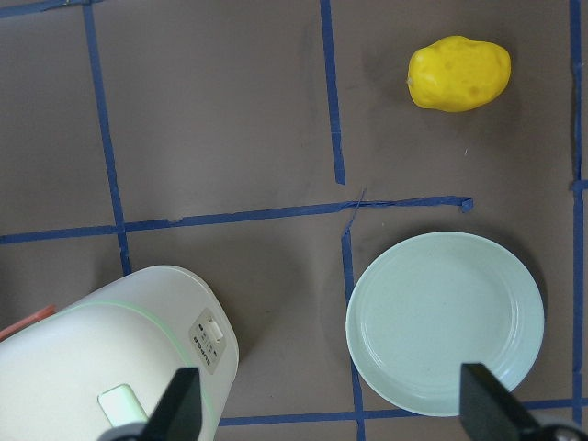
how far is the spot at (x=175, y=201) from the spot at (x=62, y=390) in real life Roughly 21.7 cm
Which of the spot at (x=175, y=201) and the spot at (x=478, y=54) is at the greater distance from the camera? The spot at (x=175, y=201)
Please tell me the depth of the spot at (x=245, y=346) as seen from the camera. Roughly 48.0 cm
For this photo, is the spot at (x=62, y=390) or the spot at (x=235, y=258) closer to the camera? The spot at (x=62, y=390)
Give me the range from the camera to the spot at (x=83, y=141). Roughly 45.5 cm
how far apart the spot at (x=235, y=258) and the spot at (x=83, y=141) Roughly 20.7 cm
